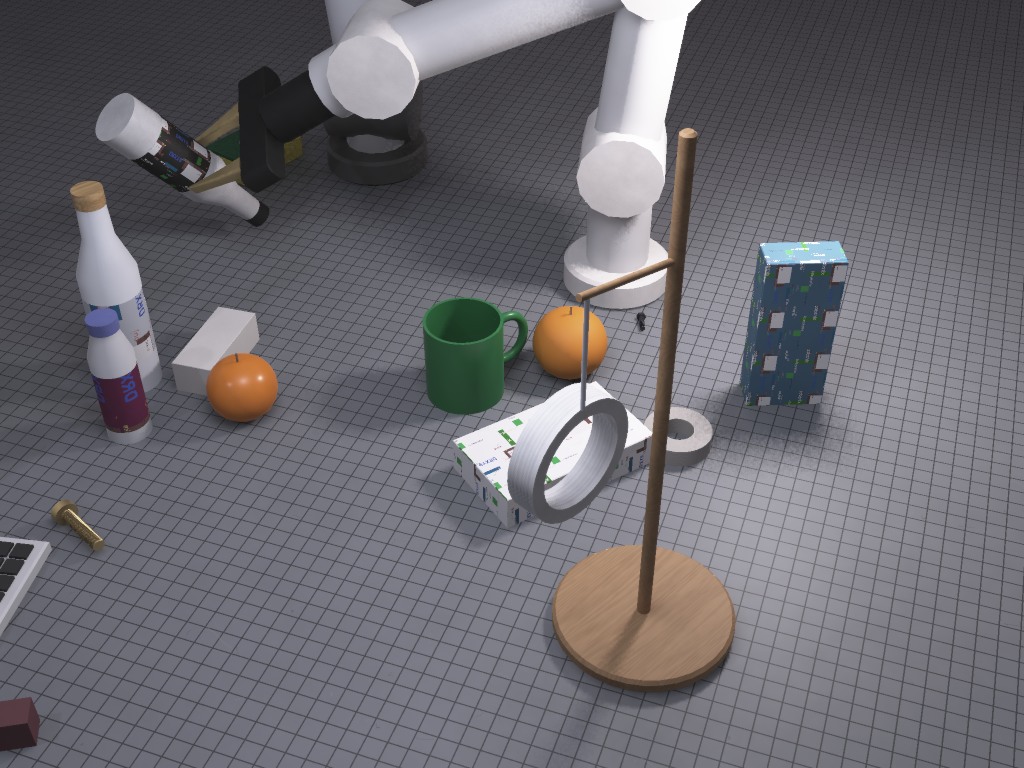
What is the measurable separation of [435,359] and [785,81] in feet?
3.01

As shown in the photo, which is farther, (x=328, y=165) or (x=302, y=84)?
(x=328, y=165)

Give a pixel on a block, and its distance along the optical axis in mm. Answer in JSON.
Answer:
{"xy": [214, 347], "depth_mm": 1308}

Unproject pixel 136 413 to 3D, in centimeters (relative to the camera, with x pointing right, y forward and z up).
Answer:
(-37.2, 122.8, -2.9)

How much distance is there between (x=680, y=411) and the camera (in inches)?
49.24

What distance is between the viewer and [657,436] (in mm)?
926

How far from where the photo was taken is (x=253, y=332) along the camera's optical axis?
53.58 inches

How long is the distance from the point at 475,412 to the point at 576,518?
0.594 ft

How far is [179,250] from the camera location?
4.996 feet

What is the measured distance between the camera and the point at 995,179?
1650 millimetres

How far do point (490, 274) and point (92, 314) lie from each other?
1.588ft

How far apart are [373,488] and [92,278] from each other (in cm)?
34.5

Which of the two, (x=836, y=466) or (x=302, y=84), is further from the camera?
(x=302, y=84)

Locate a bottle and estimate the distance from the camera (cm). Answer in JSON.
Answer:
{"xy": [116, 379], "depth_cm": 119.3}

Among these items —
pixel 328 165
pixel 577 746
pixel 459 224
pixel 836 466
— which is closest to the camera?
pixel 577 746

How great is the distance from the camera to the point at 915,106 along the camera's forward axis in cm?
181.8

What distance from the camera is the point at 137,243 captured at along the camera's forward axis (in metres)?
1.54

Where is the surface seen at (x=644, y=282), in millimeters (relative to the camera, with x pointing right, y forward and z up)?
(150, 1405, 115)

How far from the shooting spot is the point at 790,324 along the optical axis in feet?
4.01
